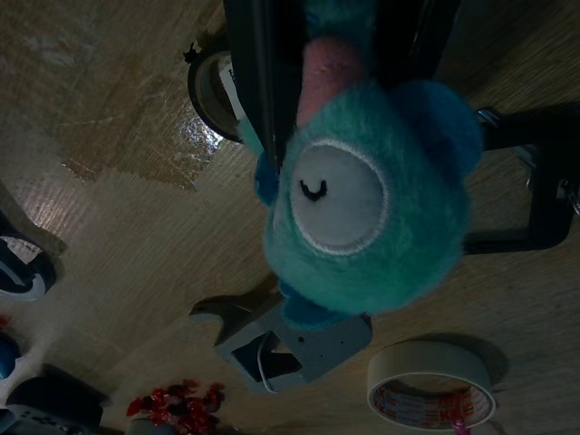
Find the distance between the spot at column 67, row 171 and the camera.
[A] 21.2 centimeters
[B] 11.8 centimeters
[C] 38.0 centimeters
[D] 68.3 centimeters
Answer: A
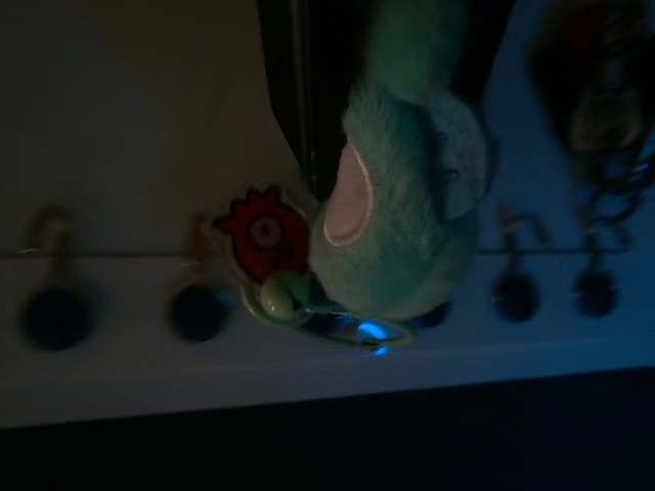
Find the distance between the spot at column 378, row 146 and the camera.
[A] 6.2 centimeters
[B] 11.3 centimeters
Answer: A
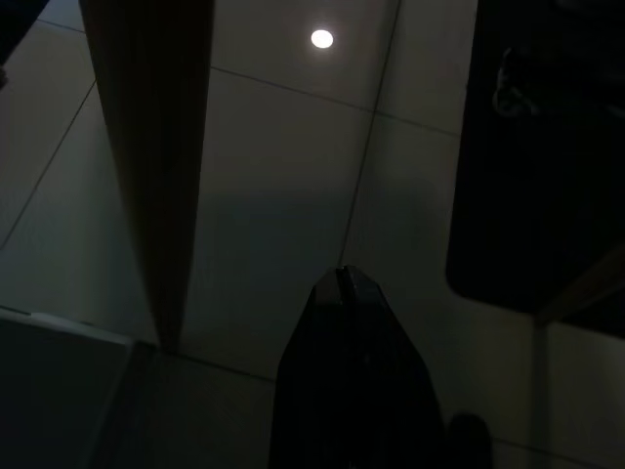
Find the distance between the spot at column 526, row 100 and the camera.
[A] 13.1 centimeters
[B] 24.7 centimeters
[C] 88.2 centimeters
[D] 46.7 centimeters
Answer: C
